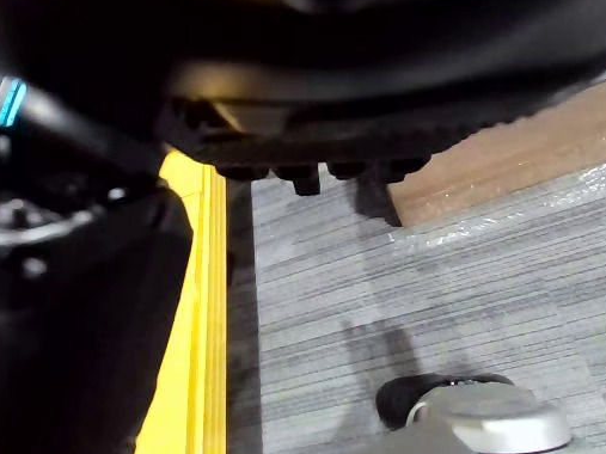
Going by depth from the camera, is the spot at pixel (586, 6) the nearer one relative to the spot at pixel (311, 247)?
yes

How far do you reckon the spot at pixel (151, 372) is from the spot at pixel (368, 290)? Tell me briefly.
61.6cm

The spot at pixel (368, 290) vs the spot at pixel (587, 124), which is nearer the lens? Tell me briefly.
The spot at pixel (587, 124) is in front.

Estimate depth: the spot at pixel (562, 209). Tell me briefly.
Estimated at 59.9cm.

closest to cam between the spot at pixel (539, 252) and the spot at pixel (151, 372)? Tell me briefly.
The nearer one is the spot at pixel (151, 372).

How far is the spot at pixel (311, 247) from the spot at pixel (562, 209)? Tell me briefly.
roughly 43.1cm

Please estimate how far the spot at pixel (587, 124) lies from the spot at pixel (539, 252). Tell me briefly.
About 19.7cm.

